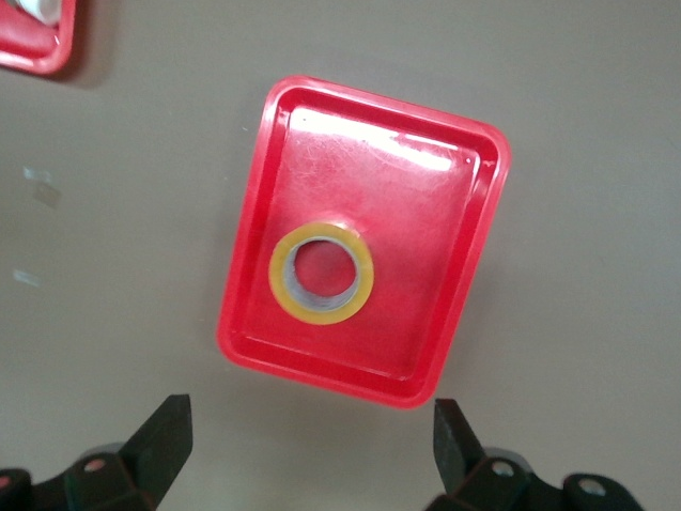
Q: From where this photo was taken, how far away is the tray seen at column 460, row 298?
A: approx. 46.5cm
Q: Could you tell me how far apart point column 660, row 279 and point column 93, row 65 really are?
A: approx. 68.9cm
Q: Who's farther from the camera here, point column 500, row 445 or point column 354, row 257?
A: point column 500, row 445
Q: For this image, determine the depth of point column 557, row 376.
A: approx. 49.4cm
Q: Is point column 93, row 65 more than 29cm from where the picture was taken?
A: yep
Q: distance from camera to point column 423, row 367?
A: approx. 49.1cm
